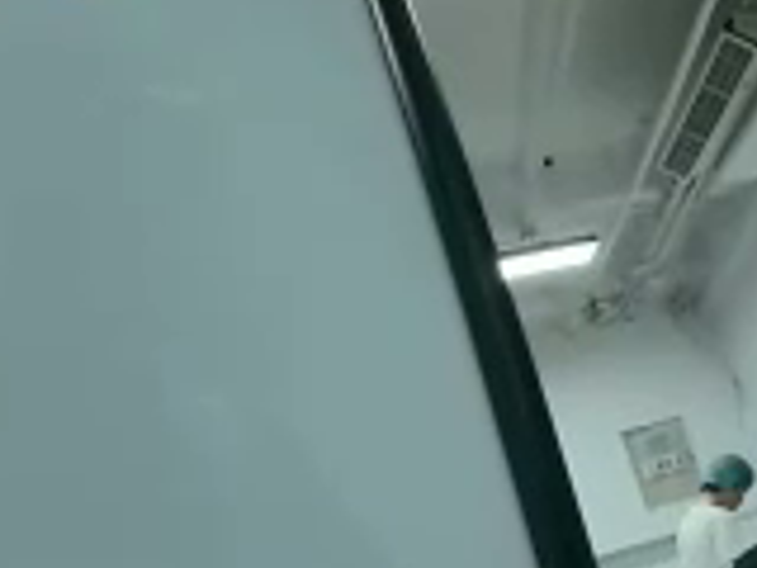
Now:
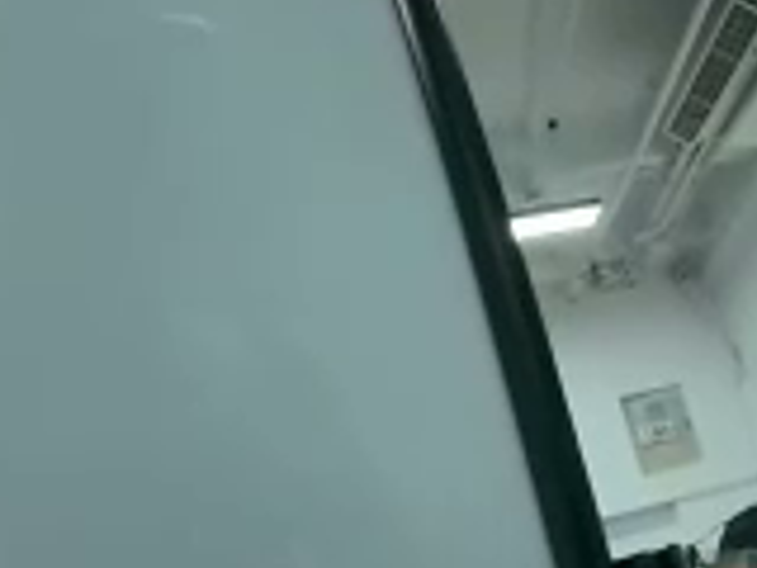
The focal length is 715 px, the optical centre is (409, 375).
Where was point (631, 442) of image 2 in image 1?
[634, 476]
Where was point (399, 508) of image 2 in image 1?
out of view
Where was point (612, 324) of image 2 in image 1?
[611, 358]
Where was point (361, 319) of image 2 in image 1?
[362, 426]
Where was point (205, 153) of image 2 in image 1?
[197, 257]
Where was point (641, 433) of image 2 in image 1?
[643, 466]
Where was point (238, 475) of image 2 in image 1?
out of view
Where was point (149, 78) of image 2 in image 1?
[137, 177]
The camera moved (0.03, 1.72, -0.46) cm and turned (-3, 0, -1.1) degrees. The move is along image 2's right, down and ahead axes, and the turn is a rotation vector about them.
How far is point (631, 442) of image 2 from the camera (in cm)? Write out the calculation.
Match in image 1: (634, 476)
Lens distortion: small
With the camera's turn undone = (634, 476) rotated by (3, 0, 1.1) degrees = (631, 442)
Disparity in x = 631 - 631 = 0 px, too small to triangulate
Depth ≈ 432.3 cm
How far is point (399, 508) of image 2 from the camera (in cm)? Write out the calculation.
Match in image 1: out of view, so can't triangulate
Depth ≈ 16.4 cm
